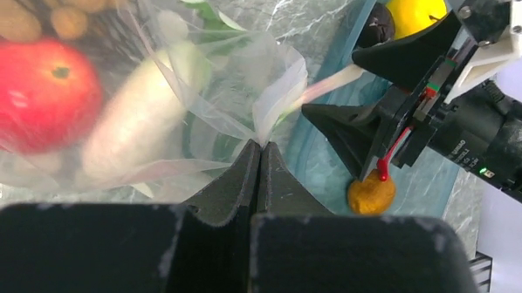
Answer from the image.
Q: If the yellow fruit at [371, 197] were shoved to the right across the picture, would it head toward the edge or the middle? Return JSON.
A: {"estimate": "the edge"}
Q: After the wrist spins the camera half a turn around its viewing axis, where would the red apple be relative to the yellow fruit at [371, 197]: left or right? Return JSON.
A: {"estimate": "right"}
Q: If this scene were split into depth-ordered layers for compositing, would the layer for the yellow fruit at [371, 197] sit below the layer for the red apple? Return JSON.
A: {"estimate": "yes"}
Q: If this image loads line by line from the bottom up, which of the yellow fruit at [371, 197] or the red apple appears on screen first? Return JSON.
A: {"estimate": "the yellow fruit"}
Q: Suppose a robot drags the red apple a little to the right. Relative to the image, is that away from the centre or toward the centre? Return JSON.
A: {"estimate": "toward the centre"}
